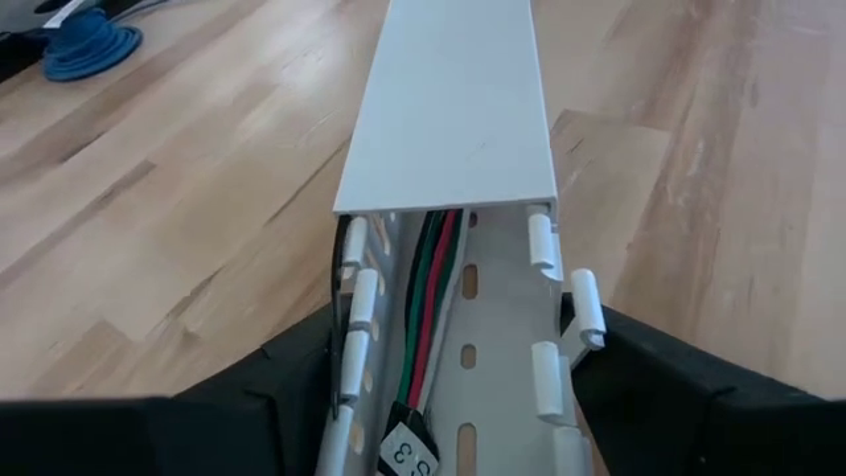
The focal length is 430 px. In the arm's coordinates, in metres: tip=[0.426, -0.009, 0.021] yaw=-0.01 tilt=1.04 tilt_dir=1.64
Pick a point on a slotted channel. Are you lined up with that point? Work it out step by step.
Slotted channel: at (496, 384)
Going straight down, the gripper lands at: (470, 347)
Gap right in the picture ≈ 0.006 m
Gap up in the picture ≈ -0.010 m
Picture right, in the arm's axes = (cos(yaw), sin(yaw)) = (cos(-0.01), sin(-0.01)) = (1.000, -0.010)
Picture up, in the arm's axes = (-sin(yaw), cos(yaw)) = (0.010, 1.000)
Move = gap right × picture right + gap up × picture up = 0.006 × (1.000, -0.010) + (-0.010) × (0.010, 1.000) = (0.006, -0.010) m
New position = tip + move = (0.426, -0.009) + (0.006, -0.010) = (0.432, -0.019) m
Length of the move = √(0.006² + (-0.010)²) = 0.012 m
Lined up (within 0.02 m)? 0.012 < 0.02, so yes
